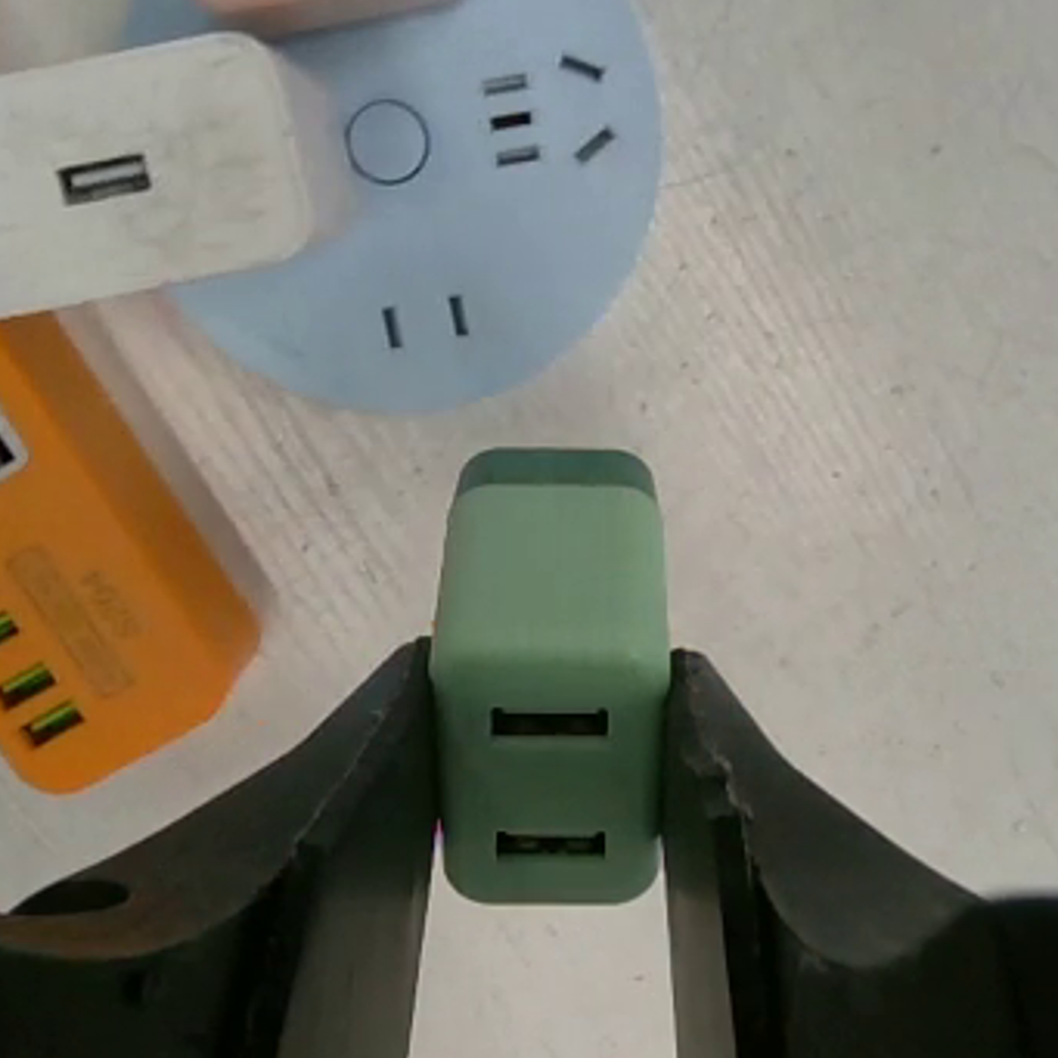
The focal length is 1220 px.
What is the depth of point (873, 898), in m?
0.075
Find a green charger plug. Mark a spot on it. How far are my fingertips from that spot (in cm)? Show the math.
Where the fingertips would meet: pixel (554, 674), depth ≈ 14.9 cm
Green charger plug: pixel (553, 668), depth ≈ 12.7 cm
Ahead = object depth − fingertip depth = 12.7 − 14.9 = -2.2 cm
Right of the fingertips ≈ 0.1 cm
Down from the fingertips ≈ -0.3 cm
Straight-line distance = √(ahead² + right² + down²) = √((-2.2)² + 0.1² + (-0.3)²) = 2.2 cm
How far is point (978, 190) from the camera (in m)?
0.258
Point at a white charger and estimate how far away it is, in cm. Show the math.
Position in the image: (153, 165)
Opposite edges: (101, 58), (146, 290)
Size in the image = √((146 − 101)² + (290 − 58)²) = 236 px
True size ≈ 3.1 cm
Depth = focal length × true size ÷ size in the image = 1220 × 3.1 ÷ 236 = 16.0 cm
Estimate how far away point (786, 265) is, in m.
0.259
